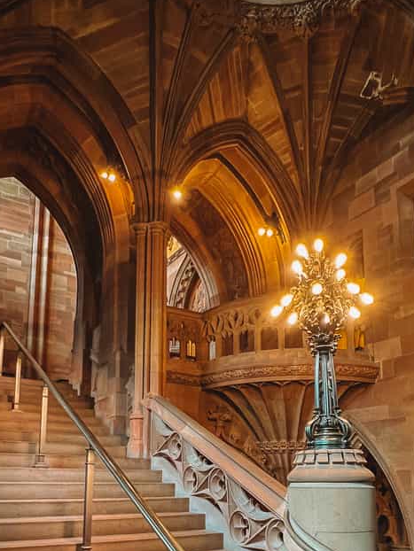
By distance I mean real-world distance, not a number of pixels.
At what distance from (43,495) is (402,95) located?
7.54m

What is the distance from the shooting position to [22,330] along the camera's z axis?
11.0 meters

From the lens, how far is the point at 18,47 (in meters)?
6.98

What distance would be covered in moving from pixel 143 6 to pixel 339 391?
237 inches

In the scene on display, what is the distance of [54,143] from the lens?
8.78 meters

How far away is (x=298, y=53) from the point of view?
8387 millimetres

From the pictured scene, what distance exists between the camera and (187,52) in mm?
7895

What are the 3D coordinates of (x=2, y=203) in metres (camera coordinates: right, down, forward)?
(-4.65, -1.54, 11.78)

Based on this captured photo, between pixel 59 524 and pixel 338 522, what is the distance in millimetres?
1958

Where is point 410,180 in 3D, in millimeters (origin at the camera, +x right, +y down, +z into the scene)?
(3033, -1347, 8061)

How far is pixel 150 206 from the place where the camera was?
7.35 metres

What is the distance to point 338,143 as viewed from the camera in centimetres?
908

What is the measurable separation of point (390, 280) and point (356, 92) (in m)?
3.01

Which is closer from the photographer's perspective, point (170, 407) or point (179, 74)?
point (170, 407)

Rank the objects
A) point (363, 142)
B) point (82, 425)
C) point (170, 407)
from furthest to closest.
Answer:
point (363, 142), point (170, 407), point (82, 425)

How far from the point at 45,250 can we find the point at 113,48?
543 centimetres

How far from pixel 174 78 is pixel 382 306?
4.50m

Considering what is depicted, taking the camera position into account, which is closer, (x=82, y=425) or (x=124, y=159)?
(x=82, y=425)

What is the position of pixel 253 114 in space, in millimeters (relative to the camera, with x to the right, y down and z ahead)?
(744, -2559, 9024)

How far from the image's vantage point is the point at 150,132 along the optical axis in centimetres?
775

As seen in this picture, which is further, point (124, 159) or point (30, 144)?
point (30, 144)

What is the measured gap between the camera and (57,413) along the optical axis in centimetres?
601

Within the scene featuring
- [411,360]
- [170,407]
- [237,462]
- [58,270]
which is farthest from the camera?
[58,270]
